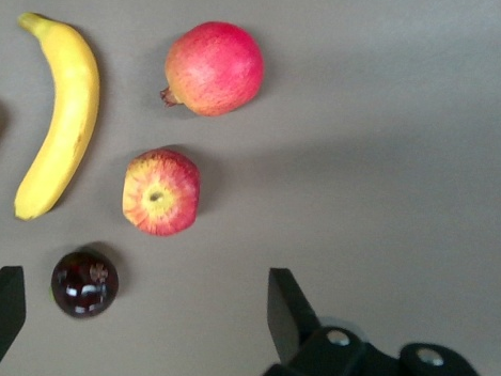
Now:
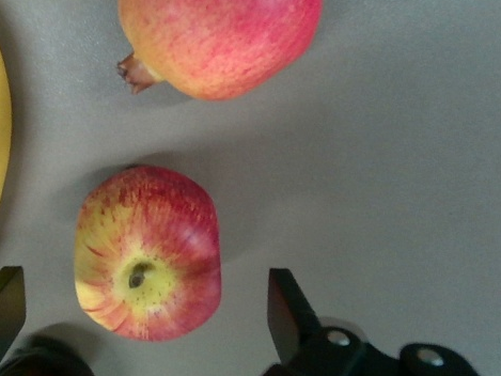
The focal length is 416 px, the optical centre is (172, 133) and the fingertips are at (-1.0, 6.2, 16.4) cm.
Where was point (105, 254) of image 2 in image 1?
[140, 181]
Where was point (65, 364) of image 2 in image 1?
[103, 260]
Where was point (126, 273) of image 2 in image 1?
[149, 194]
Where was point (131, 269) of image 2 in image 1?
[152, 193]
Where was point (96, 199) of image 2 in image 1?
[139, 158]
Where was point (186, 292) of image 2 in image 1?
[178, 207]
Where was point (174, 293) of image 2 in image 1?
[172, 207]
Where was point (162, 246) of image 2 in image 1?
[169, 181]
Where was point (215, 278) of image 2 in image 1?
[193, 203]
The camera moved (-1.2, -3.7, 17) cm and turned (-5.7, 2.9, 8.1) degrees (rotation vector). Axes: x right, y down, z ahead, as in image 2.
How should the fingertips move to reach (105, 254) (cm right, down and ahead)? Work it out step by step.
Same point in image 1: (140, 181)
Lens distortion: small
Without the rotation = (140, 181) rotated by (5.7, -2.9, -8.1) degrees = (123, 145)
Disparity in y = 145 - 254 = -109 px
Pixels from centre = 145 - 133 = 12 px
Depth = (focal length * move down - pixels from centre * move ahead) / disparity = (416 * (-3.7) - 12 * 17) / (-109) = (-1539.2 - 204) / (-109) = -1743.2 / (-109) = 16.0 cm
Right of the camera = (x - centre x) * depth / focal length = (105 - 172) * 16.0 / 416 = -2.6 cm
Down from the camera = (y - centre y) * depth / focal length = (254 - 133) * 16.0 / 416 = 4.7 cm
Offset = (right, down, depth) - fingertips = (-2.6, 4.7, 16.0) - (-1.0, 6.2, 16.4) = (-1.6, -1.5, -0.4) cm
Is that point where the fingertips would close? maybe
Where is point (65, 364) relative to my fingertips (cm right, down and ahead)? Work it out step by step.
Same point in image 1: (103, 260)
Lens distortion: small
Without the rotation = (103, 260) rotated by (5.7, -2.9, -8.1) degrees = (99, 227)
Disparity in y = 227 - 364 = -137 px
Pixels from centre = 227 - 133 = 94 px
Depth = (focal length * move down - pixels from centre * move ahead) / disparity = (416 * (-3.7) - 94 * 17) / (-137) = (-1539.2 - 1598) / (-137) = -3137.2 / (-137) = 22.9 cm
Right of the camera: about -5.9 cm
Down from the camera: about 12.9 cm
Offset = (right, down, depth) - fingertips = (-5.9, 12.9, 22.9) - (-1.0, 6.2, 16.4) = (-4.9, 6.7, 6.5) cm
Is that point where the fingertips would close? no
